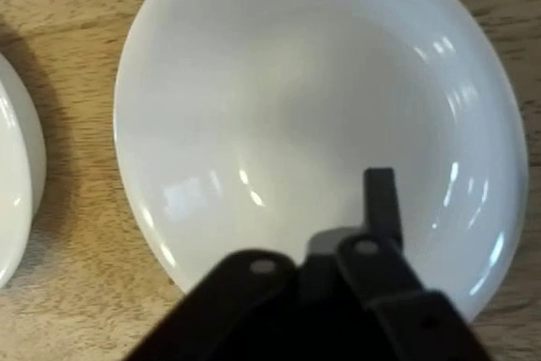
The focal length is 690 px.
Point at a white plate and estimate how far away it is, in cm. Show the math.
Location: (312, 70)
Opposite edges: (115, 93), (522, 134)
Span in the image = sqrt((522 - 115)^2 + (134 - 93)^2) = 409 px
True span ≈ 12.7 cm
Depth = focal length * true span / span in the image = 690 * 12.7 / 409 = 21.4 cm
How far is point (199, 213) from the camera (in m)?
0.230
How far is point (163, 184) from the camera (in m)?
0.227
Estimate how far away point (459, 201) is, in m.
0.200
